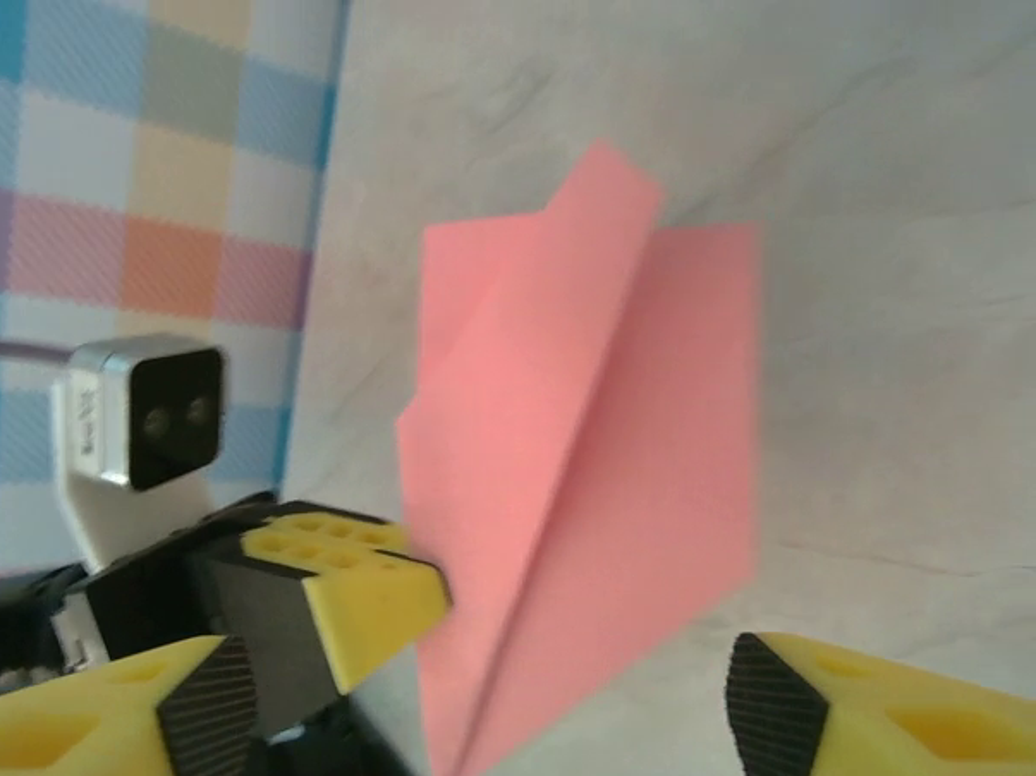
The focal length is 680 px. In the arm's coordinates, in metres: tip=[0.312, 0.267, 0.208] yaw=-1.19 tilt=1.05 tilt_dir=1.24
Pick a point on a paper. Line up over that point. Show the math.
Paper: pixel (560, 416)
Spot straight below the gripper: (998, 575)
Gap right in the picture ≈ -0.047 m
Gap up in the picture ≈ 0.045 m
Picture right, in the arm's axes = (cos(yaw), sin(yaw)) = (cos(-1.19), sin(-1.19)) = (0.372, -0.928)
Picture up, in the arm's axes = (-sin(yaw), cos(yaw)) = (0.928, 0.372)
Move = gap right × picture right + gap up × picture up = -0.047 × (0.372, -0.928) + 0.045 × (0.928, 0.372) = (0.024, 0.060) m
Goal = tip + move = (0.312, 0.267) + (0.024, 0.060) = (0.336, 0.327) m
Distance to move = √(0.024² + 0.060²) = 0.065 m
Lined up already (within 0.02 m)? 0.065 ≥ 0.02, so no
